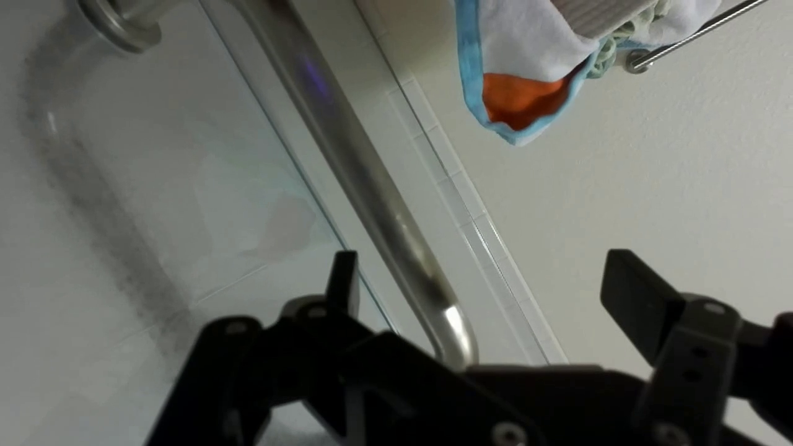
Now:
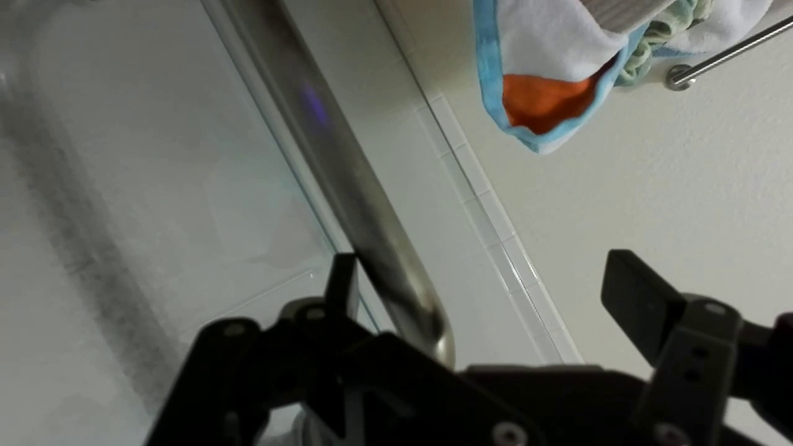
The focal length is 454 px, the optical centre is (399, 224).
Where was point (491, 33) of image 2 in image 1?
[473, 35]
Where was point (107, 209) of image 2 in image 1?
[156, 241]
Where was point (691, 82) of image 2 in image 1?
[649, 65]
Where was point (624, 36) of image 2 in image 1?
[596, 41]
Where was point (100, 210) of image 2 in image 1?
[150, 242]
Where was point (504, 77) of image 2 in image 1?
[484, 75]
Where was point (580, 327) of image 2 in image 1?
[547, 298]
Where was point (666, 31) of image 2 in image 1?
[630, 27]
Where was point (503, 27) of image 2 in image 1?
[484, 30]
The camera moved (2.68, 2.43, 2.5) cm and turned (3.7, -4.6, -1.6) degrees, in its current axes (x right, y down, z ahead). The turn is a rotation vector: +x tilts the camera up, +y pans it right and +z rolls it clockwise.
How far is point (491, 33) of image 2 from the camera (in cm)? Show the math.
In image 1: (473, 35)
Lens distortion: small
With the camera's turn undone = (473, 35) rotated by (-3.7, 4.6, 1.6) degrees = (514, 68)
Shift in y = 68 − 33 = 35 px
Pixels from centre = 68 − 224 = -156 px
Depth = (focal length × move down − pixels from centre × move ahead) ÷ shift = (454 × 2.43 − (-156) × 2.5) ÷ 35 = (1103.22 − (-390)) ÷ 35 = 1493.22 ÷ 35 = 42.7 cm
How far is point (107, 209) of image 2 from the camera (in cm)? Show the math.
In image 1: (156, 241)
Lens distortion: small
With the camera's turn undone = (156, 241) rotated by (-3.7, 4.6, 1.6) degrees = (199, 263)
Shift in x = 199 − 107 = 92 px
Pixels from centre = 199 − 399 = -200 px
Depth = (focal length × move right − pixels from centre × move ahead) ÷ shift = (454 × 2.68 − (-200) × 2.5) ÷ 92 = (1216.72 − (-500)) ÷ 92 = 1716.72 ÷ 92 = 18.7 cm
